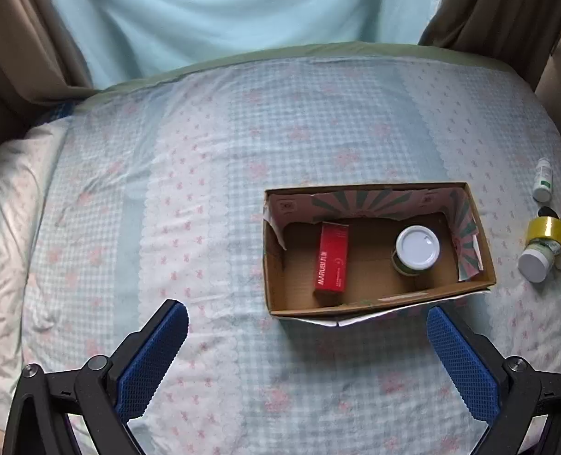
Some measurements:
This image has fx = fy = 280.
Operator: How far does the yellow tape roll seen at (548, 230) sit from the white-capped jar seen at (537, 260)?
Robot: About 60 millimeters
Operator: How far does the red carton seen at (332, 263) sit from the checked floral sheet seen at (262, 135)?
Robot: About 313 millimeters
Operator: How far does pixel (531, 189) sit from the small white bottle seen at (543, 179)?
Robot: About 41 millimeters
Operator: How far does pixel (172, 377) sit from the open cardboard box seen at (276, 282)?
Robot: About 248 millimeters
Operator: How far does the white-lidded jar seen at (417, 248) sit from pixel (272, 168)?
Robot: About 296 millimeters
